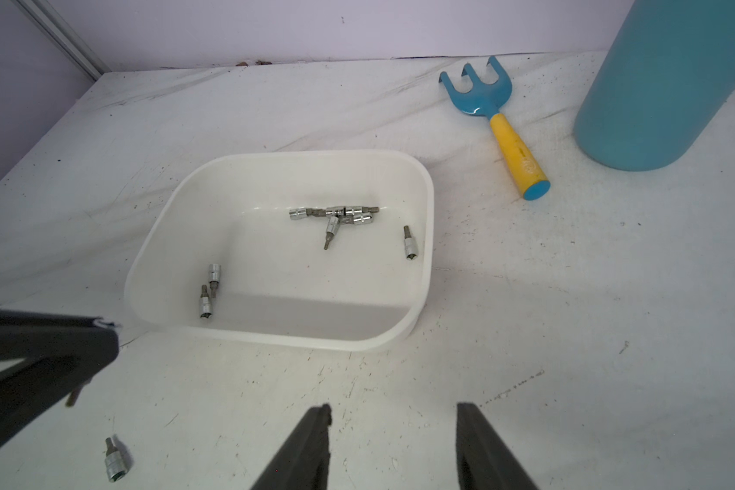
Query: lateral/vertical alignment correction for the yellow handle
Result: Right: 5.1 inches, up: 1.1 inches
Query: Could you tell me how far to the left or right the blue vase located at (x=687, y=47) is from the fingers?
Result: Right: 8.0 inches
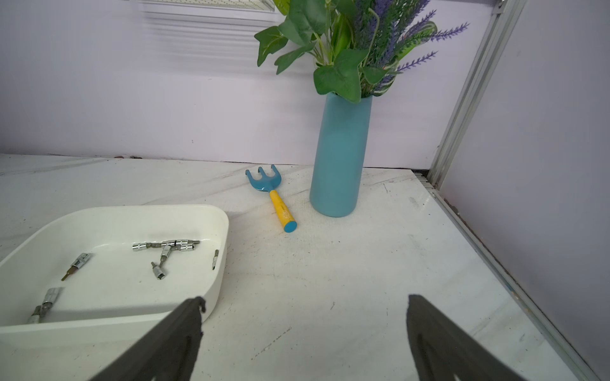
Query: lateral/vertical alignment correction for the blue vase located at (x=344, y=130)
Result: Right: 2.5 inches, up: 0.4 inches
Query: Could you tell me how far to the left or right the yellow handle is from the fingers?
Result: Left: 1.0 inches
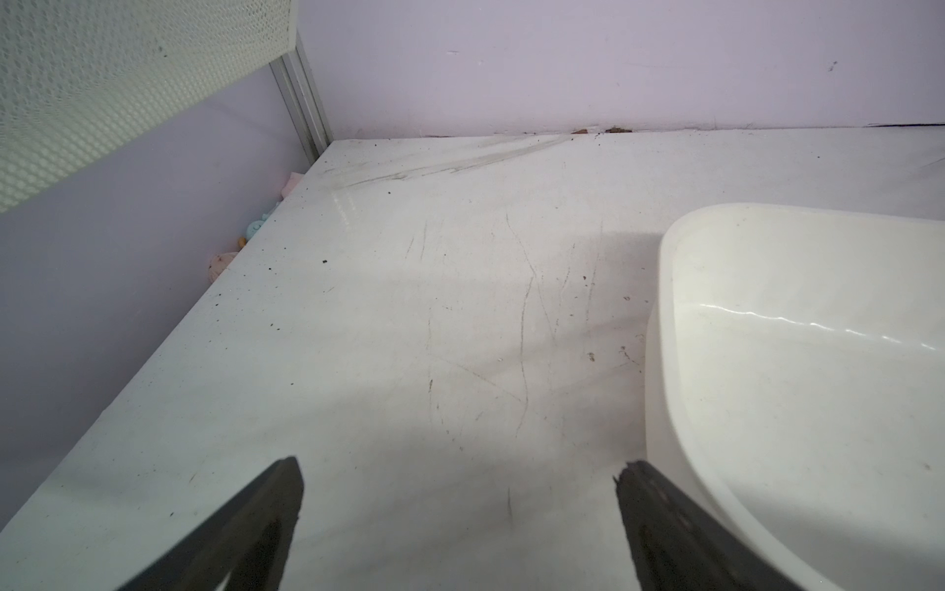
Query: Could you tell me how far to the left or right the white tub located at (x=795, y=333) is from the fingers?
Result: Right: 7.7 inches
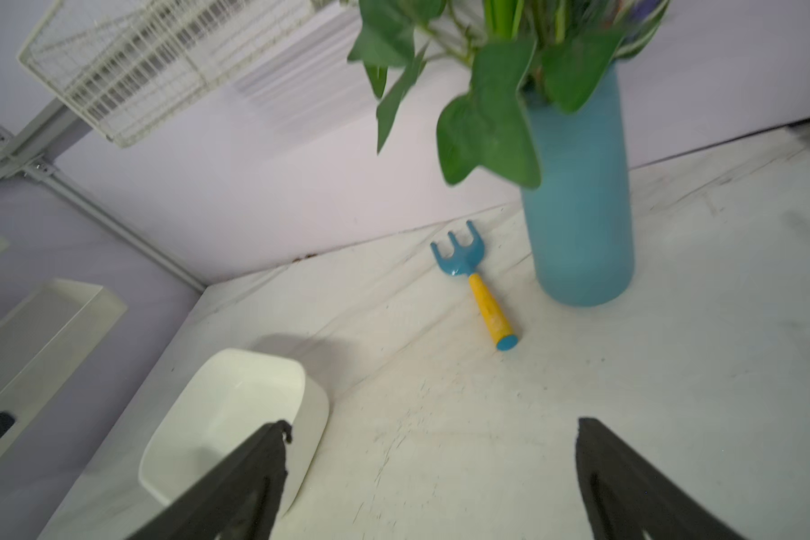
Query: Could you tell me how far to the left or right the blue vase is from the fingers?
Result: Right: 4.7 inches
